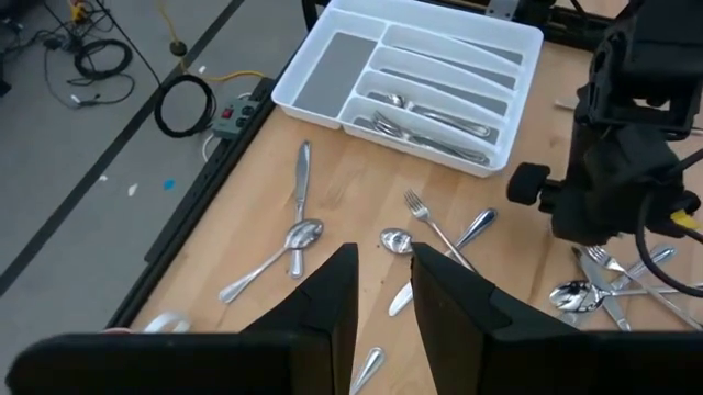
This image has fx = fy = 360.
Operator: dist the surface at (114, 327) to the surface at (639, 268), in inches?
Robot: About 28.6 inches
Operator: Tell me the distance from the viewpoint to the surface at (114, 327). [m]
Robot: About 0.486 meters
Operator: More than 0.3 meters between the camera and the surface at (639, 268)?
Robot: Yes
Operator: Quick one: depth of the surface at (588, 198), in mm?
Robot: About 337 millimeters
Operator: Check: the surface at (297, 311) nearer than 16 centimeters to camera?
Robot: Yes
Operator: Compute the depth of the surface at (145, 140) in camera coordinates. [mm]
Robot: About 1706 millimeters
